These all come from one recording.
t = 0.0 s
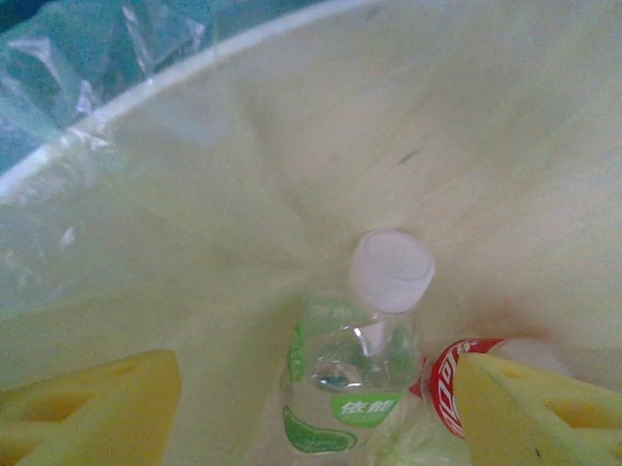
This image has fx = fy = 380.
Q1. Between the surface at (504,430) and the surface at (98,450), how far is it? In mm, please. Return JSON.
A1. {"result_mm": 72}

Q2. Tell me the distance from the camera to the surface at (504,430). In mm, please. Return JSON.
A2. {"result_mm": 70}

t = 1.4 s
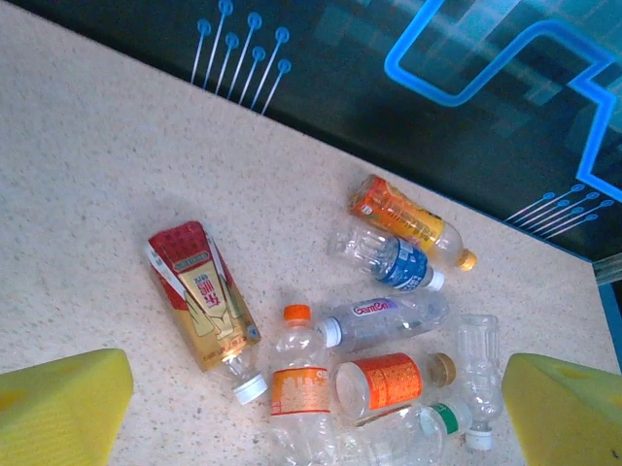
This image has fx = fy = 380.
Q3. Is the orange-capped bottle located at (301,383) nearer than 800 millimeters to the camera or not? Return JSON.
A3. {"result": true}

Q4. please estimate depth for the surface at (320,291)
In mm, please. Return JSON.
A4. {"result_mm": 481}

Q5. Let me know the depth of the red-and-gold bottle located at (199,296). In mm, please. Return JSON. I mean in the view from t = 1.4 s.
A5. {"result_mm": 349}

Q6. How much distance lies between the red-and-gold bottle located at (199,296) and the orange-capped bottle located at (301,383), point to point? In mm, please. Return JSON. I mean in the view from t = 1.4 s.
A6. {"result_mm": 129}

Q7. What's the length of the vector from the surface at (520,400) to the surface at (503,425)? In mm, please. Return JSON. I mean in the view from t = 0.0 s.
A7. {"result_mm": 8}

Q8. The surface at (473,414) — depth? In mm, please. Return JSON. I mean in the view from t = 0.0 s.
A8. {"result_mm": 83}

